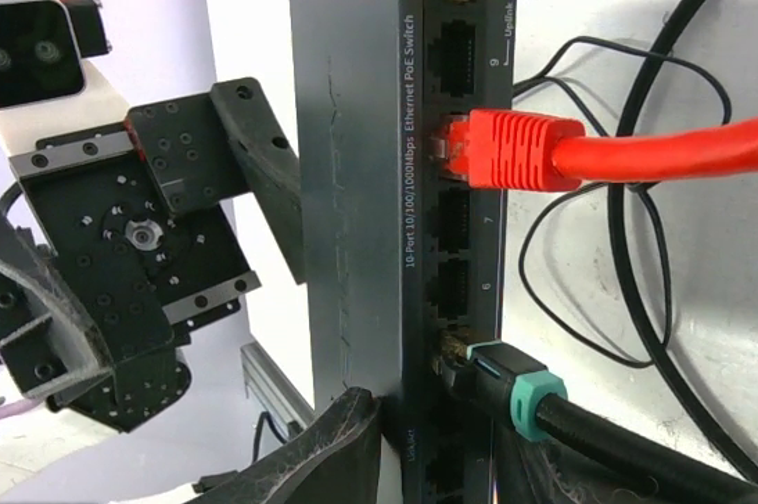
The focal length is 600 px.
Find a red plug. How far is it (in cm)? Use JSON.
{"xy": [499, 143], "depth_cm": 9.9}
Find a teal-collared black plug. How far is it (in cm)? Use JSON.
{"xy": [491, 374], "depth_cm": 11.4}
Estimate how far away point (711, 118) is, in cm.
21.4
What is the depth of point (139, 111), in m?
0.26
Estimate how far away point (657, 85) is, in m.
0.23
